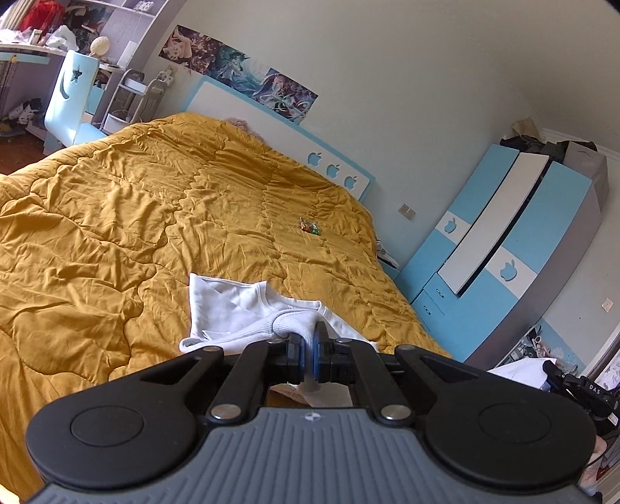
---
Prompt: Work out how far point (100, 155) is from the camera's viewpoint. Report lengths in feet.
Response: 2.3 ft.

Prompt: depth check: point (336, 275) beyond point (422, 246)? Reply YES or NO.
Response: NO.

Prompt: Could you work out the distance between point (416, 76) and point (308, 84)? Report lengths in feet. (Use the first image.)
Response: 3.0 ft.

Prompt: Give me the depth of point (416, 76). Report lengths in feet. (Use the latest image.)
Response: 6.3 ft.

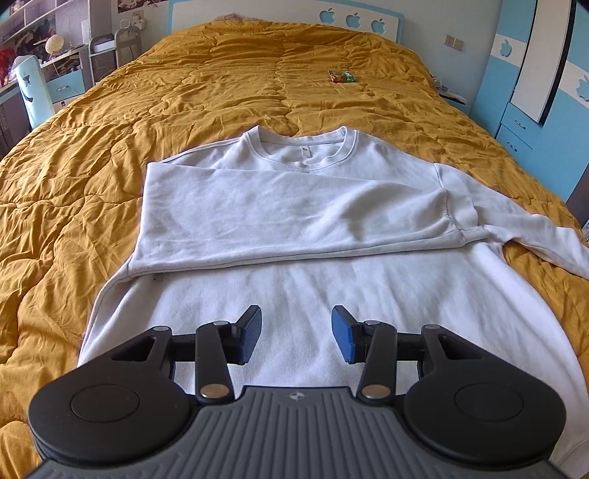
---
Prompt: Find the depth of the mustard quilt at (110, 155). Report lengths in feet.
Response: 1.3 ft.

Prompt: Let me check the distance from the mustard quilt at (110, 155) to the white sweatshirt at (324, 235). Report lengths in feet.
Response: 1.4 ft.

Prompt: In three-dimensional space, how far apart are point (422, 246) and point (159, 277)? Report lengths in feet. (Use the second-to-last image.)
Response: 8.5 ft.

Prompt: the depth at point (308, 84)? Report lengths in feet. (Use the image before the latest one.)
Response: 6.1 ft.

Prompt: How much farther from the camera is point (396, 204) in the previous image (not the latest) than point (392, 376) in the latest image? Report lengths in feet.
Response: 7.9 ft.

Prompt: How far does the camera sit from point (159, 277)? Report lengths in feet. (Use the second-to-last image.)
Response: 1.6 ft.

